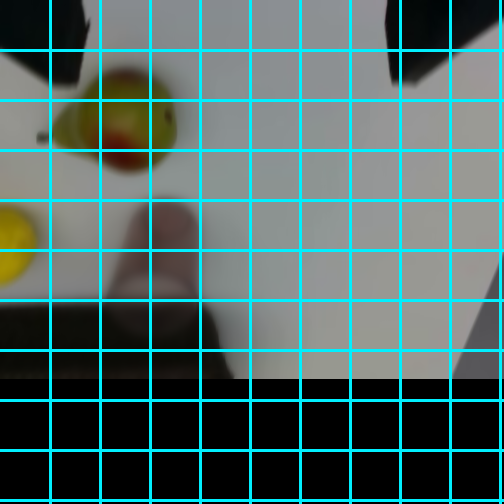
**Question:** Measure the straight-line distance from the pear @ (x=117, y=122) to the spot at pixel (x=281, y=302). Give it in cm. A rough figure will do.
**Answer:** 24 cm.

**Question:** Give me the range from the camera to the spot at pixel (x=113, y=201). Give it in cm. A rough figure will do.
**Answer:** 37 cm.

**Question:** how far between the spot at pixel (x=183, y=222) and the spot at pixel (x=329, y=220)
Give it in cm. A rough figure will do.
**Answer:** 12 cm.

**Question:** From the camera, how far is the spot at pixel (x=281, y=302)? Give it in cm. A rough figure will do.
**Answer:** 44 cm.

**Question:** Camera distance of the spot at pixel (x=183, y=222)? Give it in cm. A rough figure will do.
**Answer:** 35 cm.

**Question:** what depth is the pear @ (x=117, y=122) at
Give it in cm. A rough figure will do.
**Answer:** 28 cm.

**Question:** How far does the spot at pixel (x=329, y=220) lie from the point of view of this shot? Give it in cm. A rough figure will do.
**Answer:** 39 cm.

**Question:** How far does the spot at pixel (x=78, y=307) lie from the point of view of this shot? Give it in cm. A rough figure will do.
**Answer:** 42 cm.

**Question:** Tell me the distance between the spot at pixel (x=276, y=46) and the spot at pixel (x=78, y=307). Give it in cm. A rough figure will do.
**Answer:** 28 cm.

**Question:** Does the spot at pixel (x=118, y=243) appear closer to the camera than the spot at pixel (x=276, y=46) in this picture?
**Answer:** No.

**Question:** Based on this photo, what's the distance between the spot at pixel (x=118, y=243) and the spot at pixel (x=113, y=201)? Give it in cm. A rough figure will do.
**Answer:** 4 cm.

